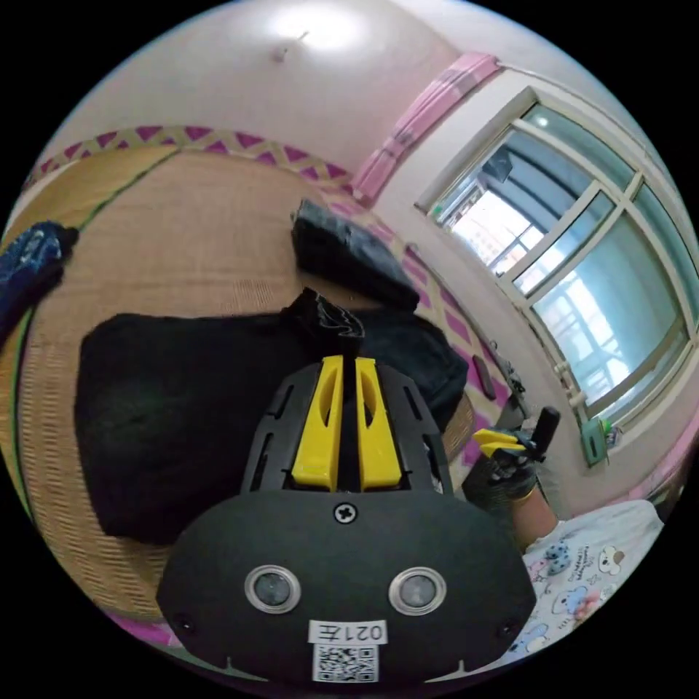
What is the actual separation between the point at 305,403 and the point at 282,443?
2.1 cm

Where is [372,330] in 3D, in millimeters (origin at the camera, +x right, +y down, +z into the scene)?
(37, -51, 436)

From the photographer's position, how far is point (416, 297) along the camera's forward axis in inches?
23.45

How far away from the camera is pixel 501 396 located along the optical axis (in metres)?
0.758

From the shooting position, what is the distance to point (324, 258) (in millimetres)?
476

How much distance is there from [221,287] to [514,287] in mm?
1437

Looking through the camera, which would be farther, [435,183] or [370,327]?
[435,183]

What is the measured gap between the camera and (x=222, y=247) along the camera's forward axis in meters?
0.354

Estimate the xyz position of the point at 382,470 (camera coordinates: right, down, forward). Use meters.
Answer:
(0.009, 0.039, 0.063)

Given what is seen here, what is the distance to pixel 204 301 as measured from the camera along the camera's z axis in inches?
10.44

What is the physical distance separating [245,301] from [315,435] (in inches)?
12.44

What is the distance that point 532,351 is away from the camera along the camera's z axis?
3.056 ft

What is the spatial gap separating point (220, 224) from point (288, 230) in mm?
209

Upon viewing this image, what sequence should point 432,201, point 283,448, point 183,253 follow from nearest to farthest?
1. point 283,448
2. point 183,253
3. point 432,201

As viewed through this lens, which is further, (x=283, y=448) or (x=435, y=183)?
(x=435, y=183)

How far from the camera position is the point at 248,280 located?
13.51 inches

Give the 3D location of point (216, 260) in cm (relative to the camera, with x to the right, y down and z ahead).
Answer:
(-27.3, -18.6, 32.5)

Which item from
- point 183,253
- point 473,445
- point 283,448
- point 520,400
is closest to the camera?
point 283,448

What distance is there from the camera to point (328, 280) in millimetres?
487

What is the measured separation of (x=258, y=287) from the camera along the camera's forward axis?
34.7cm

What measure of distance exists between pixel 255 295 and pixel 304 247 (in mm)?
207

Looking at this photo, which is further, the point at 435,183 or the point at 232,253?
the point at 435,183
